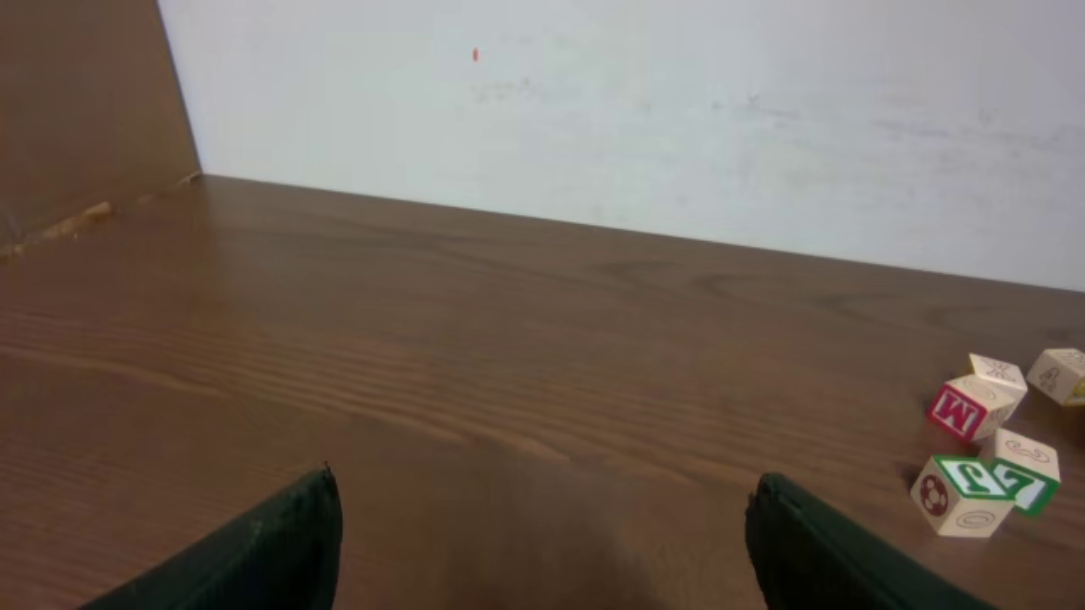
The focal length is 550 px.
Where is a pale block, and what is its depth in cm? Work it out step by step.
Pixel: (995, 371)
Endpoints: (982, 355), (1020, 401)
Size in pixels = √((1020 − 982)² + (401 − 355)²) = 60 px
Real size ≈ 4.0 cm
Distance from the camera = focal length × real size ÷ size in pixels = 550 × 4.0 ÷ 60 = 36.7 cm
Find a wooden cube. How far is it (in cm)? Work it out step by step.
Pixel: (1057, 375)
Endpoints: (1056, 349), (1056, 400)
Size in pixels = 400 − 349 = 51 px
Real size ≈ 3.7 cm
Distance from the camera = focal length × real size ÷ size in pixels = 550 × 3.7 ÷ 51 = 39.9 cm
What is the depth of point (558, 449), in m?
0.327
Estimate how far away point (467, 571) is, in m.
0.258
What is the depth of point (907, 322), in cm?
47.6
